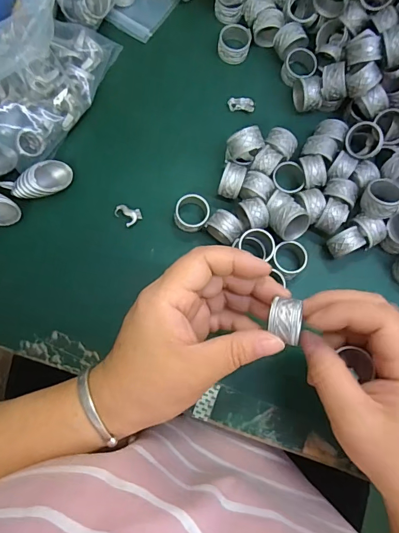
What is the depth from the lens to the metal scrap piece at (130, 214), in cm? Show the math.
Opposite edges: (117, 205), (135, 224)
Actual size across the line of sight: about 2.1 cm
Size in pixels = sqrt((135 - 117)^2 + (224 - 205)^2) = 26 px
Focal length: about 390 px
Distance = focal length * actual size / size in pixels = 390 * 2.1 / 26 = 31.5 cm
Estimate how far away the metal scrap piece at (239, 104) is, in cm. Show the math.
Opposite edges: (227, 104), (255, 105)
Actual size across the line of sight: about 2.5 cm
Size in pixels = sqrt((255 - 227)^2 + (105 - 104)^2) = 28 px
Distance = focal length * actual size / size in pixels = 390 * 2.5 / 28 = 34.8 cm
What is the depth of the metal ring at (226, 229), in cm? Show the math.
Opposite edges: (212, 214), (239, 237)
Actual size across the line of sight: about 2.8 cm
Size in pixels = sqrt((239 - 212)^2 + (237 - 214)^2) = 35 px
Distance = focal length * actual size / size in pixels = 390 * 2.8 / 35 = 31.2 cm
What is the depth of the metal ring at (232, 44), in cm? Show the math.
Opposite edges: (234, 24), (234, 65)
Actual size across the line of sight: about 3.6 cm
Size in pixels = 65 - 24 = 41 px
Distance = focal length * actual size / size in pixels = 390 * 3.6 / 41 = 34.2 cm
